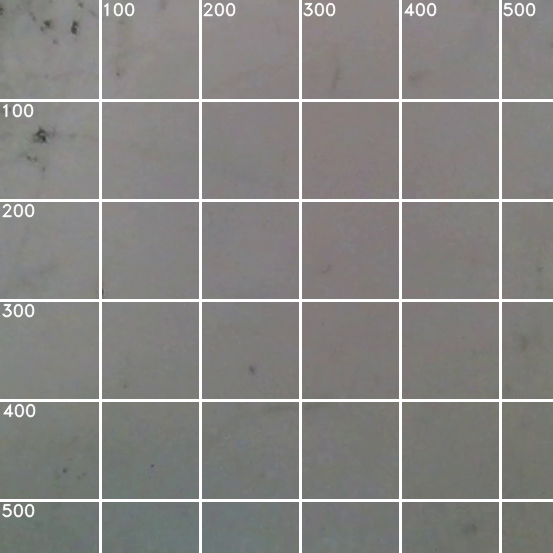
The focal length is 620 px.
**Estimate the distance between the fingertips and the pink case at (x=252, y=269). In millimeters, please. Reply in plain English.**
The pink case at (x=252, y=269) is located 42 mm from the end effector's fingertips.

